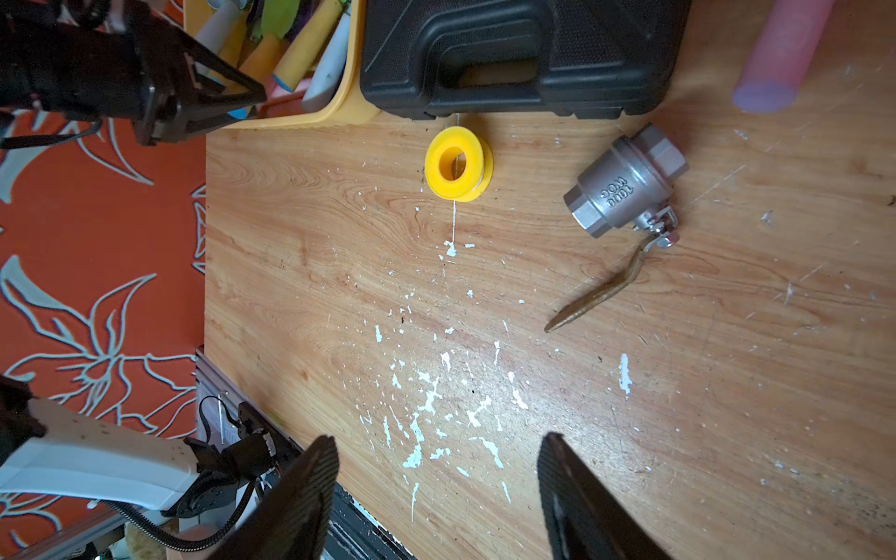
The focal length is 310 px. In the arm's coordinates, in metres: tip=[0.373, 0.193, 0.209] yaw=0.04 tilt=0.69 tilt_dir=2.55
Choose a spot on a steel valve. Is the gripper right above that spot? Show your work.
Steel valve: pixel (625, 182)
Going straight down, the gripper lands at: (572, 325)
Offset right in the image ≈ 0.035 m
Offset up in the image ≈ 0.096 m
Image right, in the arm's axes = (cos(yaw), sin(yaw)) = (cos(0.04), sin(0.04)) = (0.999, 0.040)
Image up, in the arm's axes = (-sin(yaw), cos(yaw)) = (-0.040, 0.999)
Move = offset right × image right + offset up × image up = 0.035 × (0.999, 0.040) + 0.096 × (-0.040, 0.999) = (0.031, 0.097) m
Goal = tip + move = (0.373, 0.193) + (0.031, 0.097) = (0.404, 0.290) m
Length of the move = √(0.031² + 0.097²) = 0.102 m
Lined up (within 0.02 m)? 0.102 ≥ 0.02, so no
